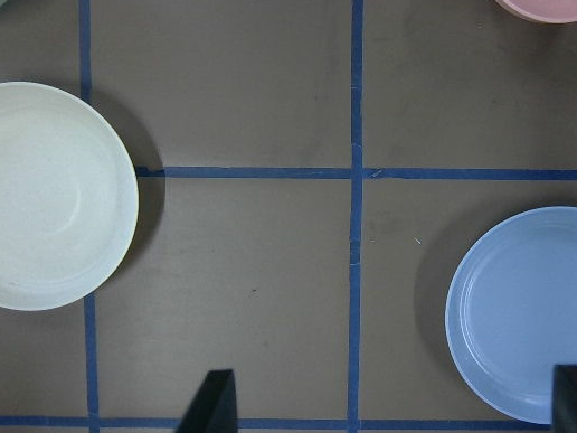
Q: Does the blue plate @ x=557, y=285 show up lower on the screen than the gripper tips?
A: No.
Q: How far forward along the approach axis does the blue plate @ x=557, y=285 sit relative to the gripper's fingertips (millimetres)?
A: Estimated 319 mm.
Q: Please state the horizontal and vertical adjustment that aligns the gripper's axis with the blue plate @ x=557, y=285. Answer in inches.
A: Go 7.0 in to the right and 2.6 in down.
